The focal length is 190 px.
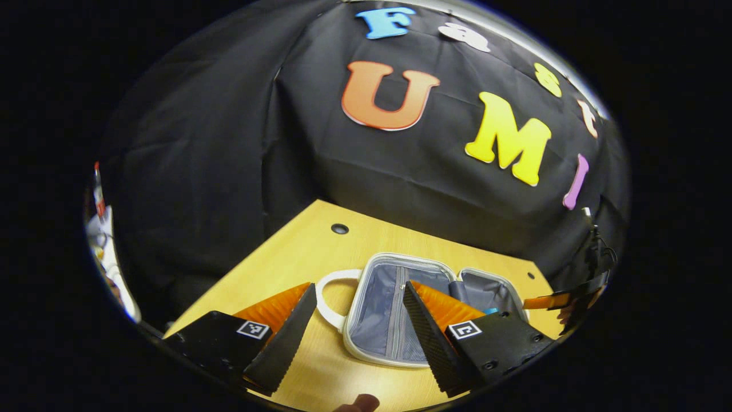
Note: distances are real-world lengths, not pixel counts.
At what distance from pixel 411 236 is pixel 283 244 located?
38.9 cm

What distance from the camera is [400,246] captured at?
1.643 feet

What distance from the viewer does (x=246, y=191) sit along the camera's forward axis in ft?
1.632

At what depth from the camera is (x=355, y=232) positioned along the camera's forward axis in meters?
0.513

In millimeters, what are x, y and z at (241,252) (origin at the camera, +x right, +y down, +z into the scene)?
(-475, 193, 556)

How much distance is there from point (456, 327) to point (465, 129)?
0.580m

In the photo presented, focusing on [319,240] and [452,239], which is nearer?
[319,240]

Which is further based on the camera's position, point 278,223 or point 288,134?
point 278,223

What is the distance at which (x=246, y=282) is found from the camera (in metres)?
0.252

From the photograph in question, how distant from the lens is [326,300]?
10.82 inches

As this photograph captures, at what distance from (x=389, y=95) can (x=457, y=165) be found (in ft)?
1.060

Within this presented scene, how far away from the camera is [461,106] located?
0.419 m

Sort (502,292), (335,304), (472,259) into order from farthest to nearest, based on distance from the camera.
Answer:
1. (472,259)
2. (502,292)
3. (335,304)

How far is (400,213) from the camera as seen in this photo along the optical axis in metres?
0.600

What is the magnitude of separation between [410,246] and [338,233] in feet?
0.711

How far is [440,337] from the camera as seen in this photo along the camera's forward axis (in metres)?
0.062

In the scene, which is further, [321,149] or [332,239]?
[321,149]

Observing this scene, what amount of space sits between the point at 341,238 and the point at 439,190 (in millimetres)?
345

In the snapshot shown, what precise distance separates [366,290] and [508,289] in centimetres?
38.7

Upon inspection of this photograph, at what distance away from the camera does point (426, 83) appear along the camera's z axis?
409 millimetres

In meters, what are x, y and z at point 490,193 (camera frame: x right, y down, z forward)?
(0.424, -0.058, 0.508)

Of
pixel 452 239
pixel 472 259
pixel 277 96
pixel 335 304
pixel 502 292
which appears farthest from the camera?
pixel 452 239

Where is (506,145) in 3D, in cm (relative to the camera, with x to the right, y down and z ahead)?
(47.0, -23.6, 43.0)
